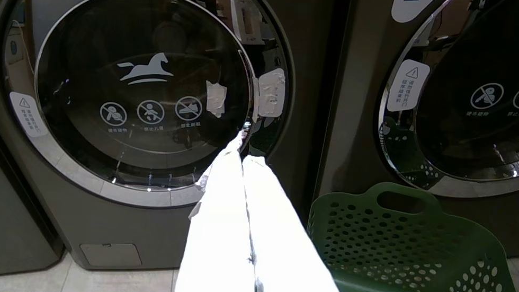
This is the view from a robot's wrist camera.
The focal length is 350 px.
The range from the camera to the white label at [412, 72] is 610 mm.
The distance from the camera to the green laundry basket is 869 mm.
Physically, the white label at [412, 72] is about 92 mm in length.
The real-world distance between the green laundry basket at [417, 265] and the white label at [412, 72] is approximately 511 mm.
